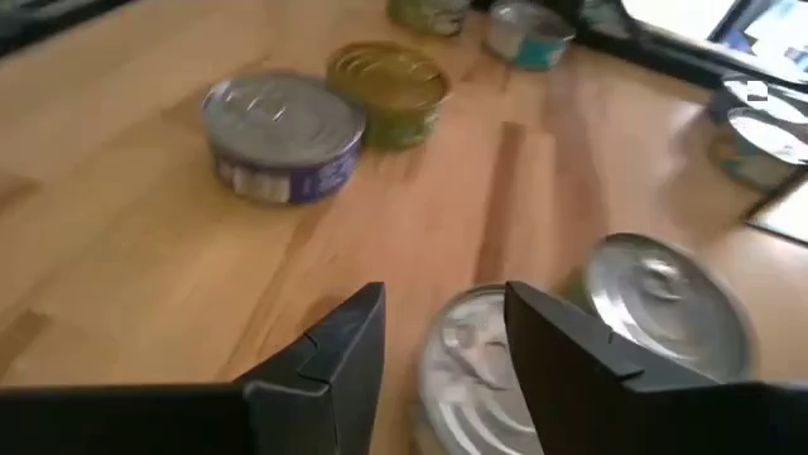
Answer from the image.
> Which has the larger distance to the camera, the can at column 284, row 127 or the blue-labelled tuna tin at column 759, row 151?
The blue-labelled tuna tin, it's more distant.
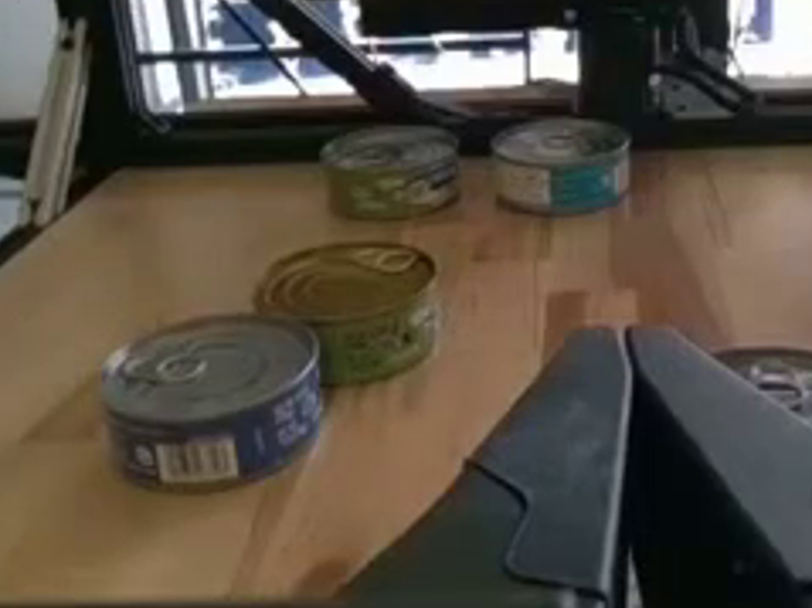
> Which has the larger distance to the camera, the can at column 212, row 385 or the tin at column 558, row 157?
The tin, it's more distant.
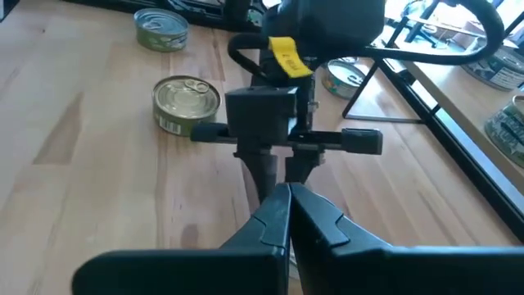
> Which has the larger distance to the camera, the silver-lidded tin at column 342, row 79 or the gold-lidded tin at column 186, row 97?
The silver-lidded tin, it's more distant.
